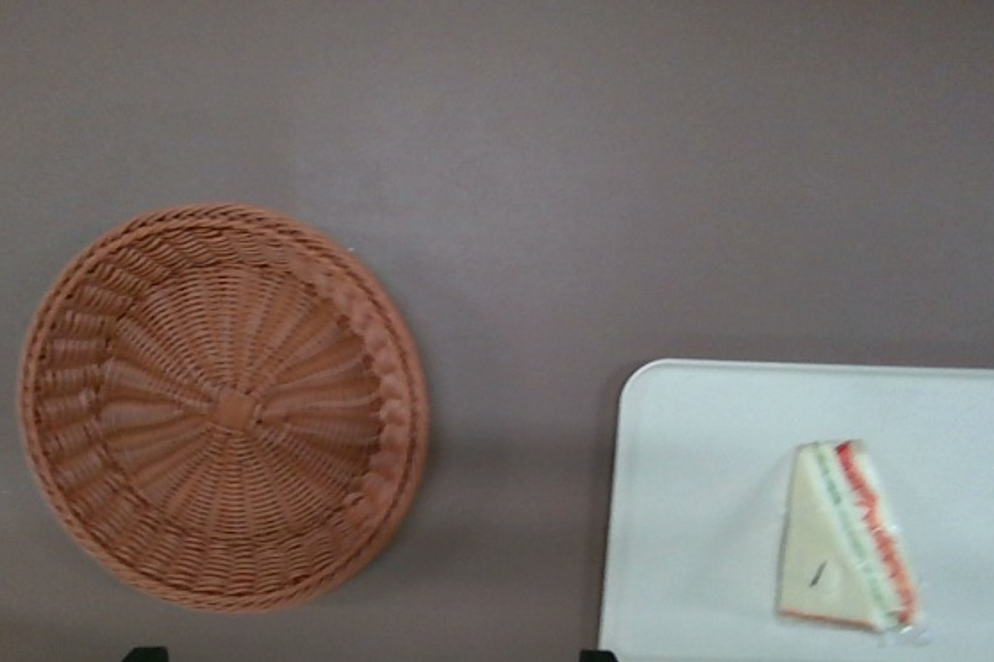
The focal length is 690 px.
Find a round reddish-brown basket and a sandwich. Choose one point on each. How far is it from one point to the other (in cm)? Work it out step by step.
Round reddish-brown basket: pixel (222, 407), depth ≈ 52.9 cm
Sandwich: pixel (844, 562), depth ≈ 55.6 cm
Offset across the image ≈ 50.9 cm
Depth offset = 55.6 - 52.9 = 2.7 cm
Distance = √(offset across the image² + depth offset²) = √(50.9² + 2.7²) = 51.0 cm
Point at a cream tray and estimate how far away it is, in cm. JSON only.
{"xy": [693, 536], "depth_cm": 55.3}
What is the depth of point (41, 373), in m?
0.49
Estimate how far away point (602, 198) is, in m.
0.51
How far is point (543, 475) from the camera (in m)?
0.55
